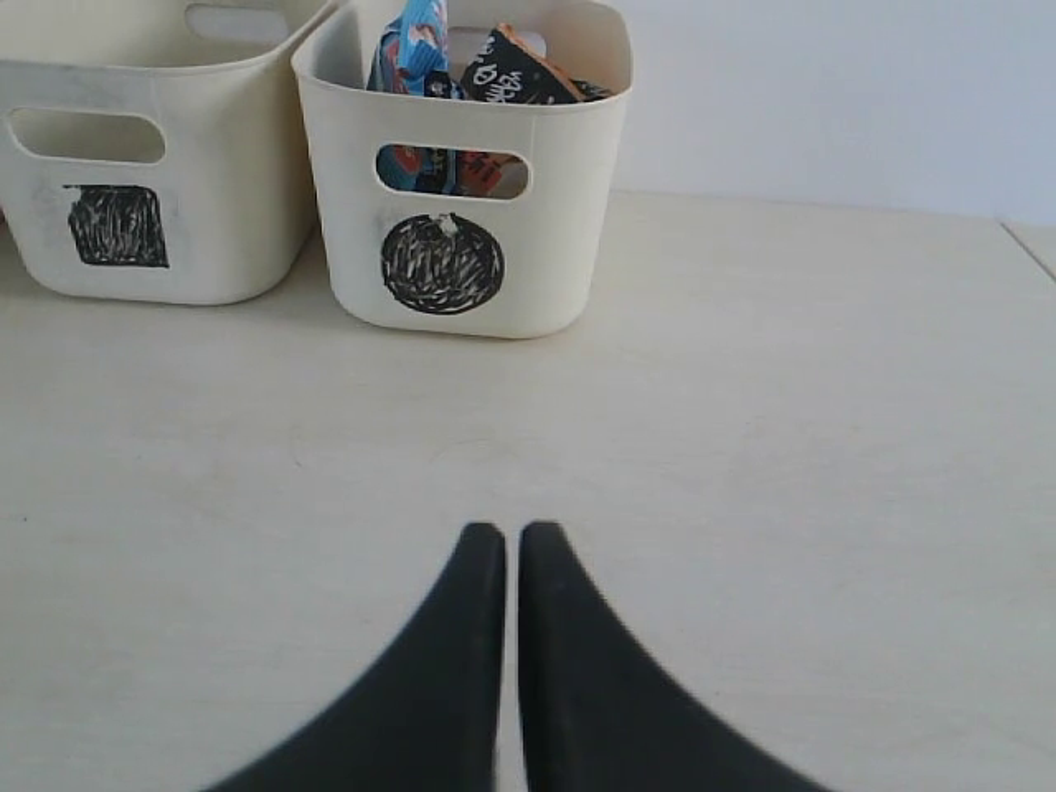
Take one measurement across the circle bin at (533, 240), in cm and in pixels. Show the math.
Physical span ≈ 15.7 cm
Edge pixels: (314, 169), (612, 169)
Span in the image = 612 - 314 = 298 px
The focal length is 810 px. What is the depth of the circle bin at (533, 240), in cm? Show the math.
Distance = focal length · physical span / span in the image = 810 · 15.7 / 298 = 42.7 cm
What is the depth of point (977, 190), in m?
0.638
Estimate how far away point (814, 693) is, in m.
0.303
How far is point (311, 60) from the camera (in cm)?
43.4
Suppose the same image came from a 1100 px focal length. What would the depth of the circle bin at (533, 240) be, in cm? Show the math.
Distance = focal length · physical span / span in the image = 1100 · 15.7 / 298 = 58.0 cm
